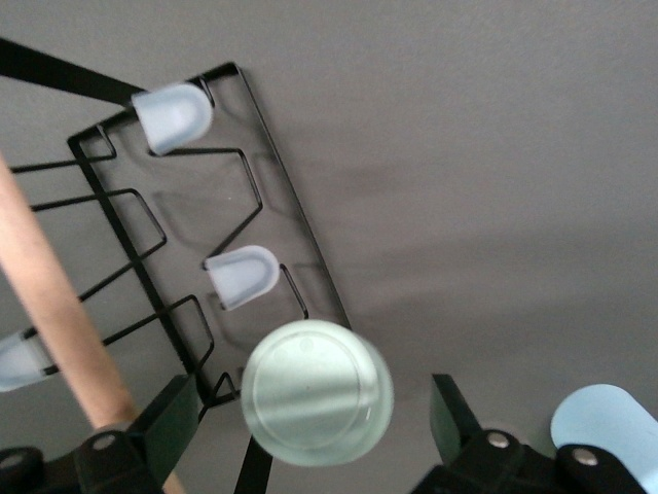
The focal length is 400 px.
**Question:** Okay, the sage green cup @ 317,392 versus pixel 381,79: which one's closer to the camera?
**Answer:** Should be the sage green cup @ 317,392.

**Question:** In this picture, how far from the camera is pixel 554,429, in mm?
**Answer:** Roughly 334 mm.

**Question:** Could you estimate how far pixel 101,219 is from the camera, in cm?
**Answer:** It's roughly 29 cm from the lens.

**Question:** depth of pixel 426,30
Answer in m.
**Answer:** Roughly 0.27 m.

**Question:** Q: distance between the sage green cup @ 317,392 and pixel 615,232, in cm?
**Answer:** My estimate is 28 cm.

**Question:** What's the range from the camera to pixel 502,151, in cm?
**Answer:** I'd say 29 cm.

